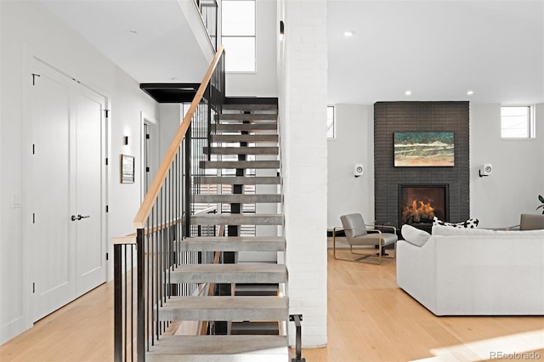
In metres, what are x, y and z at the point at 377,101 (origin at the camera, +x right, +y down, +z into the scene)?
(2.33, -1.75, 9.31)

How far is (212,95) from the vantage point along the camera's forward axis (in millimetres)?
5754

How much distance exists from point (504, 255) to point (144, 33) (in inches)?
182

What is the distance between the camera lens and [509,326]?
4043 mm

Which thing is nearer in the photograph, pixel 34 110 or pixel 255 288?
pixel 34 110

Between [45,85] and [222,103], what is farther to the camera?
[222,103]

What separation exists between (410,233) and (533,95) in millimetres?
5912

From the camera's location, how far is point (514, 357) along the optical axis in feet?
10.8

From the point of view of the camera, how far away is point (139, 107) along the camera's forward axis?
718 centimetres

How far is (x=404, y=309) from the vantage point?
4.61 metres

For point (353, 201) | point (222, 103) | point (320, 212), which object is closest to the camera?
point (320, 212)

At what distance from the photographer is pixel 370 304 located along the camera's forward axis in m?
4.82

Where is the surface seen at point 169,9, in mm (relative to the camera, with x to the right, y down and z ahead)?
(-1051, -1757, 4344)

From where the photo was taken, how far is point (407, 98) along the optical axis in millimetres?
9047

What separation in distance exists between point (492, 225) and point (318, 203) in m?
7.69

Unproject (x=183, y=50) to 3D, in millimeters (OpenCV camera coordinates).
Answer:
(-1151, -1691, 5488)

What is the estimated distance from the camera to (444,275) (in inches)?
171

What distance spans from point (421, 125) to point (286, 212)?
6.56 m

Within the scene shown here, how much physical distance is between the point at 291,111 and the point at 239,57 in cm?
530

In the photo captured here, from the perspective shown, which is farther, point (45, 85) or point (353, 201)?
point (353, 201)

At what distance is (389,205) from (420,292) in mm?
4727

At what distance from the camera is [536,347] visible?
138 inches

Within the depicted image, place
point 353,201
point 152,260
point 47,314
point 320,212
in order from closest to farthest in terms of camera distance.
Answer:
point 152,260 → point 320,212 → point 47,314 → point 353,201
